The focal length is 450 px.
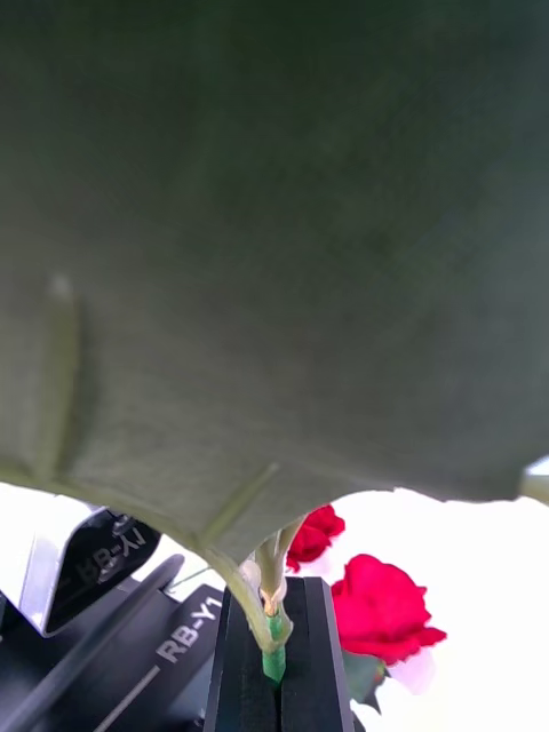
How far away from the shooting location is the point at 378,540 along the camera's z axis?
407mm

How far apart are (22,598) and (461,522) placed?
14.15 inches

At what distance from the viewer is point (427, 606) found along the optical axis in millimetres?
348

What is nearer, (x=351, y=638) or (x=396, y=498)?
(x=351, y=638)

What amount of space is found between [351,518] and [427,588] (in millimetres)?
95

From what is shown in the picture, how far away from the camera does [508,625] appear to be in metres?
0.32

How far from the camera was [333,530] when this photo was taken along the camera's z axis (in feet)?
1.43

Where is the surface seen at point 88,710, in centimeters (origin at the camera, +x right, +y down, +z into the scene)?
(-5.1, 9.7, 12.5)

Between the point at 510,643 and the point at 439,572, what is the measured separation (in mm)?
67

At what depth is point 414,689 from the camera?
0.31m

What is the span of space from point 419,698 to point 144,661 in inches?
10.28

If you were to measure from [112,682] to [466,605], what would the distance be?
295 mm

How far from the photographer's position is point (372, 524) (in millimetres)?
421

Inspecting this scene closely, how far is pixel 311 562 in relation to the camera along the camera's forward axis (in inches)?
16.62

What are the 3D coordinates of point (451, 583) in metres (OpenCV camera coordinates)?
(0.144, 0.171, 0.352)

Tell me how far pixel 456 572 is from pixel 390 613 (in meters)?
0.09

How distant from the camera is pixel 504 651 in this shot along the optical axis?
305 mm

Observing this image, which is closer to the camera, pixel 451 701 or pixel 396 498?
pixel 451 701

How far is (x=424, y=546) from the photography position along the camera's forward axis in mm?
383

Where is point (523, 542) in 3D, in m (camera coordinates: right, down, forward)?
(0.199, 0.137, 0.348)
